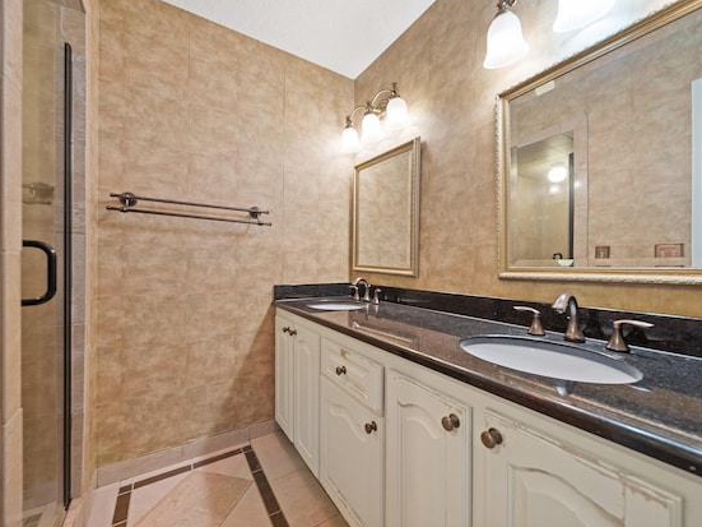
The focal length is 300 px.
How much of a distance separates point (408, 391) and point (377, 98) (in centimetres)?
181

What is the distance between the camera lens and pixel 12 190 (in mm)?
593

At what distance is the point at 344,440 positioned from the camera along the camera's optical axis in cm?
116

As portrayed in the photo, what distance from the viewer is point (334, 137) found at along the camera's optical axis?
83.1 inches

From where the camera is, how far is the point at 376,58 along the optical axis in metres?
1.96

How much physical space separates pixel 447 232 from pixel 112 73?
181cm

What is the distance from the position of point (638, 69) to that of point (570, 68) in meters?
0.20

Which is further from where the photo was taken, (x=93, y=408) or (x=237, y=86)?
(x=237, y=86)

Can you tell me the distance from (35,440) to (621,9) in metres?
2.24

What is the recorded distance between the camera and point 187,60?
1643mm

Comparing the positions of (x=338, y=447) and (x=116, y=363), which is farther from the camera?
(x=116, y=363)

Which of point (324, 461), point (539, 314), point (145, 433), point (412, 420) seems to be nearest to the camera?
point (412, 420)

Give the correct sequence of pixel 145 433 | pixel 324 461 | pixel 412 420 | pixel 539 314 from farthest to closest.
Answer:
1. pixel 145 433
2. pixel 324 461
3. pixel 539 314
4. pixel 412 420

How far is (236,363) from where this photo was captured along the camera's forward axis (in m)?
1.80

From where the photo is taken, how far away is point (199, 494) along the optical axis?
4.69ft

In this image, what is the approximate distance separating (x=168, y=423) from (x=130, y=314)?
618mm

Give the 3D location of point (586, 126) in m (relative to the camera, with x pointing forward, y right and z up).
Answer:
(0.98, 0.80, 0.46)

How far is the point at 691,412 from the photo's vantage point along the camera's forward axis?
1.57ft

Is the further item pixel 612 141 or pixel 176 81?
pixel 176 81

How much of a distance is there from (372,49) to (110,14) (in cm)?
138

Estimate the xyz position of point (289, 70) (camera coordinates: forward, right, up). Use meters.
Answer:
(1.93, -0.39, 1.25)

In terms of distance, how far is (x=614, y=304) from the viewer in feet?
2.99

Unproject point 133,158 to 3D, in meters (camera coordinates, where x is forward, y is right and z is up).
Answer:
(1.52, -1.09, 0.52)
